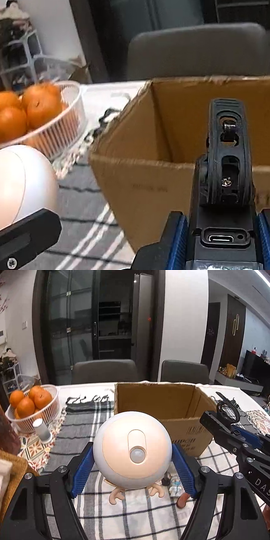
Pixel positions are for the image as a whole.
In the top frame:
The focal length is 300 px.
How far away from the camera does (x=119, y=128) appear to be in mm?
299

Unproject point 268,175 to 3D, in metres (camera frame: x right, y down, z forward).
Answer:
(0.084, 0.026, 0.180)

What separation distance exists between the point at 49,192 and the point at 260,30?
0.62 meters

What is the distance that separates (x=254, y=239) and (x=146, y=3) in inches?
67.43

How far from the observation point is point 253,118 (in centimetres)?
31.9

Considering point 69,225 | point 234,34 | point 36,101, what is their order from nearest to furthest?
point 69,225 < point 36,101 < point 234,34

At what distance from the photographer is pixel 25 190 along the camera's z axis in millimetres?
146

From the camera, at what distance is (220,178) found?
102mm

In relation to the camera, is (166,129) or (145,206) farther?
(166,129)

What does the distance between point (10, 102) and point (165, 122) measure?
42.2 centimetres

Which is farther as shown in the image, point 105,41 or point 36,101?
point 105,41

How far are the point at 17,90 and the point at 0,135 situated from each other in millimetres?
1562

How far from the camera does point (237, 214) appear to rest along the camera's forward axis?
0.339 feet

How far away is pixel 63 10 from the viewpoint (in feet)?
5.74

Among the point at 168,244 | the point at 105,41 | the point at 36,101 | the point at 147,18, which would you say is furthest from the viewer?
the point at 105,41

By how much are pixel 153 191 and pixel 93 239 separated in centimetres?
18.2

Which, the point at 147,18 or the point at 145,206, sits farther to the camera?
the point at 147,18

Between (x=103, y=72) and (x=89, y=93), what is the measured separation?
1190 mm

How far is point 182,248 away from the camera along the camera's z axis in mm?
103

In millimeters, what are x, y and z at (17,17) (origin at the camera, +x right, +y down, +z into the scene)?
(-807, -742, 1785)

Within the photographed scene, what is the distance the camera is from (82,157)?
552 millimetres

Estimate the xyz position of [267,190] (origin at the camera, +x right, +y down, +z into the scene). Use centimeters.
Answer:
(8.7, 3.7, 18.7)

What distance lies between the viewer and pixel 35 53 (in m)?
1.88
